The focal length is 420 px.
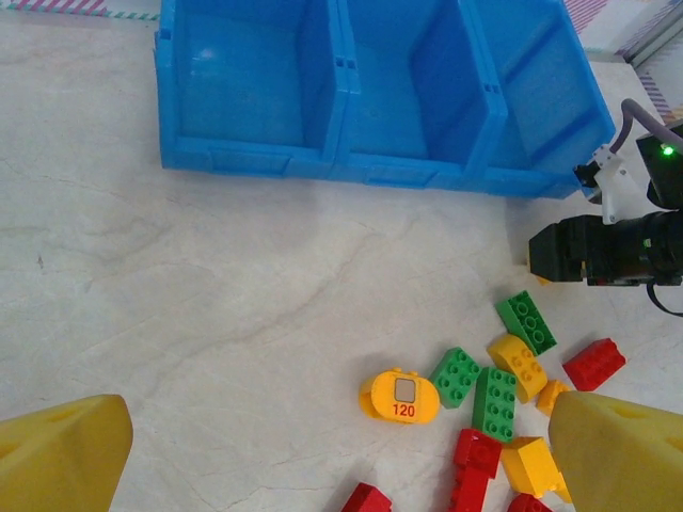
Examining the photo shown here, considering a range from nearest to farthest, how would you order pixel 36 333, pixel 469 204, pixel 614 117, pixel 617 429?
pixel 617 429
pixel 36 333
pixel 469 204
pixel 614 117

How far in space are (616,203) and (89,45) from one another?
1.802ft

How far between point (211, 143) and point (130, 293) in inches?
5.71

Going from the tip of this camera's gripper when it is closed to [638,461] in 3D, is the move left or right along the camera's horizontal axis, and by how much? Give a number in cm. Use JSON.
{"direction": "right", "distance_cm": 4.8}

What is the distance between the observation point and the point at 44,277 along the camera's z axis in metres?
0.335

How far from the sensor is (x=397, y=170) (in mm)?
418

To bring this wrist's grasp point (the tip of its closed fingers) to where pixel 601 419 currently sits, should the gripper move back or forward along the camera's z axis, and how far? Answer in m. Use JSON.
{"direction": "back", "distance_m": 0.017}

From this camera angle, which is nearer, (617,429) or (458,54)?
(617,429)

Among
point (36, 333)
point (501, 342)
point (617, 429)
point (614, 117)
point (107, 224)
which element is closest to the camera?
point (617, 429)

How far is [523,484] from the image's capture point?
0.370m

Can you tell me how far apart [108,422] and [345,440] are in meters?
0.302

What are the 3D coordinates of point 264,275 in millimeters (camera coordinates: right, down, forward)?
(-66, 17, 390)

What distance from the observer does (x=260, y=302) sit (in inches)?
14.95

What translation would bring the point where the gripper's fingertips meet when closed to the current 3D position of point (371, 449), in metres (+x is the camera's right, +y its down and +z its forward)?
(0.031, 0.131, 0.267)

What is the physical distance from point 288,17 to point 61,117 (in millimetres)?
271

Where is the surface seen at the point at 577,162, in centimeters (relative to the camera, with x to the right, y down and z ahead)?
(28.0, -10.9, 47.9)

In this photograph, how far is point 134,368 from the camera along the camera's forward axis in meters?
0.330

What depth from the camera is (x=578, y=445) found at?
0.272 ft

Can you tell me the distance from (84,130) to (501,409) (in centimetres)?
47.0

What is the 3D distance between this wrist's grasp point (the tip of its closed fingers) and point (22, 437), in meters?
0.059

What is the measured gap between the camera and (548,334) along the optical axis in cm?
43.3

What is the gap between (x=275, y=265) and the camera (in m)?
0.397

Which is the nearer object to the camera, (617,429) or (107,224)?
(617,429)

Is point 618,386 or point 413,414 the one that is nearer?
point 413,414

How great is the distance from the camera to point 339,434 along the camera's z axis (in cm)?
35.7

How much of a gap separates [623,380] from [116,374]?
1.698 feet

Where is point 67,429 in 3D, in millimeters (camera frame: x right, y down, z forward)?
(-48, 31, 74)
